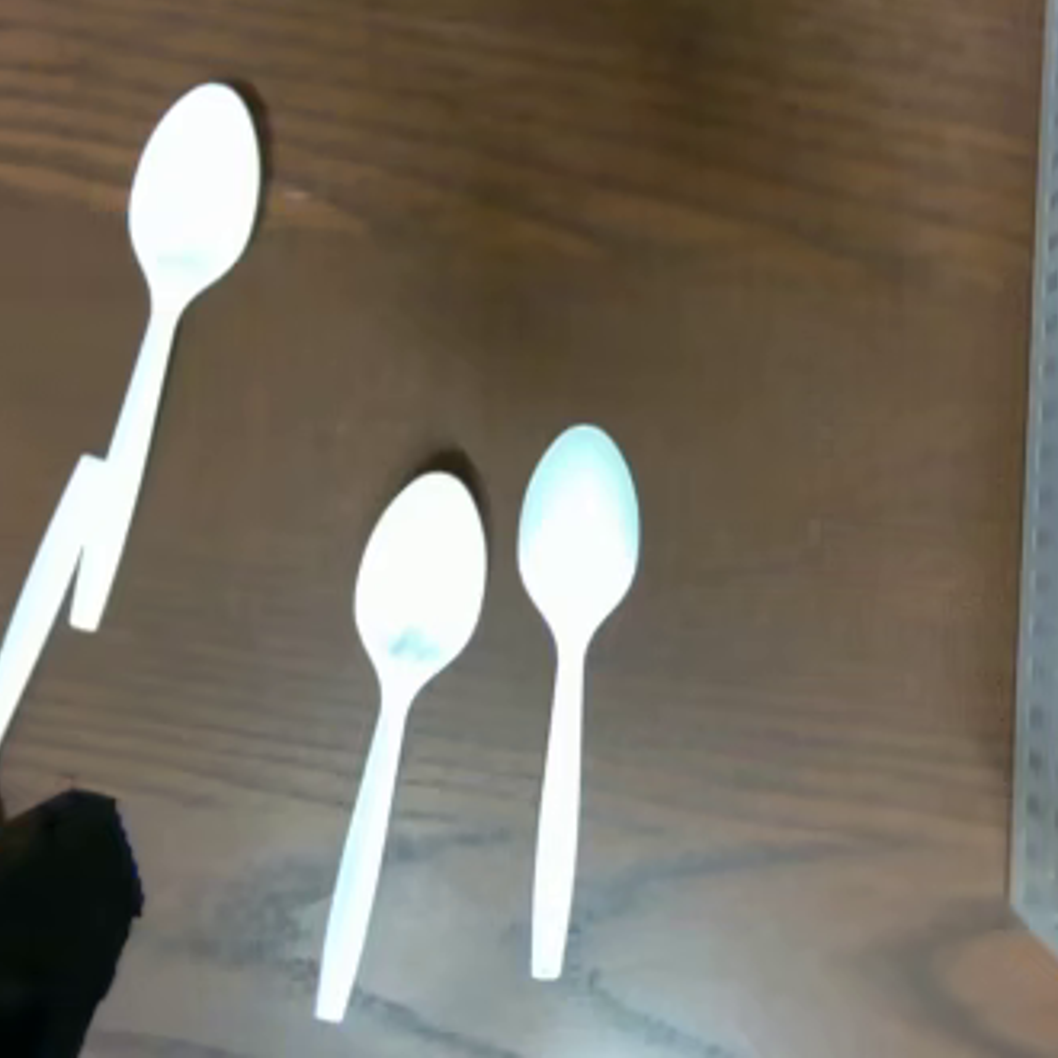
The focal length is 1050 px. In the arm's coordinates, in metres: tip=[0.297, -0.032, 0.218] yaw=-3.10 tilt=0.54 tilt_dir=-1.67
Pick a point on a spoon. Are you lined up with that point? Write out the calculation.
Spoon: at (197, 181)
Where the gripper would land: (533, 651)
Offset right in the image ≈ -0.104 m
Offset up in the image ≈ 0.143 m
Image right, in the arm's axes = (cos(yaw), sin(yaw)) = (cos(-3.10), sin(-3.10)) = (-0.999, -0.042)
Image up, in the arm's axes = (-sin(yaw), cos(yaw)) = (0.042, -0.999)
Move = offset right × image right + offset up × image up = -0.104 × (-0.999, -0.042) + 0.143 × (0.042, -0.999) = (0.110, -0.138) m
Target = tip + move = (0.297, -0.032) + (0.110, -0.138) = (0.407, -0.170) m
Length of the move = √(0.110² + (-0.138)²) = 0.176 m
Lined up (within 0.02 m)? 0.176 ≥ 0.02, so no
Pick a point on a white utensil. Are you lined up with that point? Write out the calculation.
White utensil: at (424, 549)
Where the gripper would land: (533, 651)
Offset right in the image ≈ -0.033 m
Offset up in the image ≈ 0.031 m
Image right, in the arm's axes = (cos(yaw), sin(yaw)) = (cos(-3.10), sin(-3.10)) = (-0.999, -0.042)
Image up, in the arm's axes = (-sin(yaw), cos(yaw)) = (0.042, -0.999)
Move = offset right × image right + offset up × image up = -0.033 × (-0.999, -0.042) + 0.031 × (0.042, -0.999) = (0.034, -0.030) m
Target = tip + move = (0.297, -0.032) + (0.034, -0.030) = (0.331, -0.062) m
Length of the move = √(0.034² + (-0.030)²) = 0.045 m
Lined up (within 0.02 m)? 0.045 ≥ 0.02, so no
